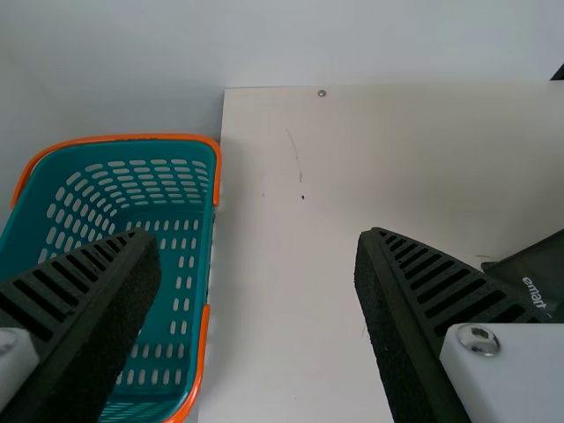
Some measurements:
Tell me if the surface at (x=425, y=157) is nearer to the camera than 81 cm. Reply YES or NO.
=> YES
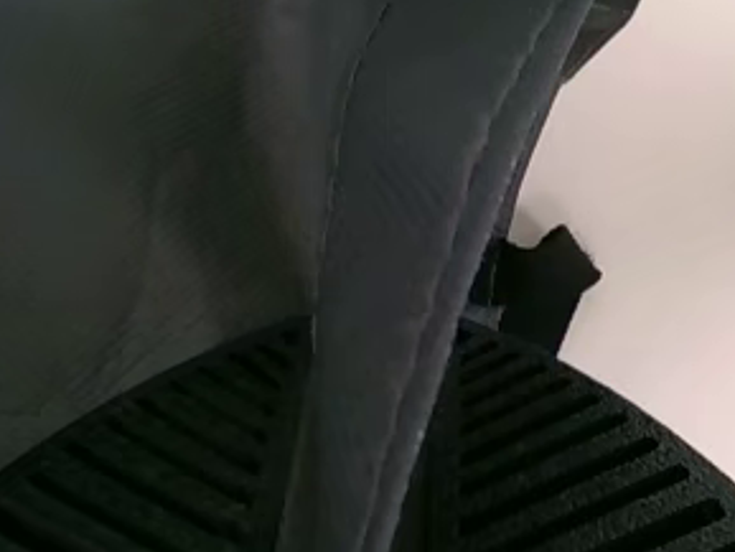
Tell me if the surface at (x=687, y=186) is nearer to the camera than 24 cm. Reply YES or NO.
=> NO
